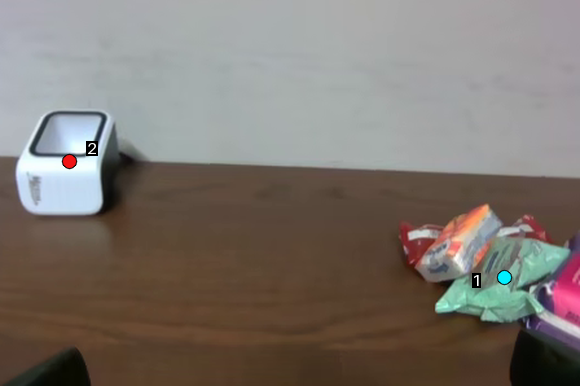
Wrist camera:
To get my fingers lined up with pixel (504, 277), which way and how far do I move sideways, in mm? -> Roughly 172 mm to the right for pixel (504, 277).
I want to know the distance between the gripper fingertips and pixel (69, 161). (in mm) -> About 430 mm from pixel (69, 161).
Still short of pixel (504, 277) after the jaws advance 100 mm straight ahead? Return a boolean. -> true
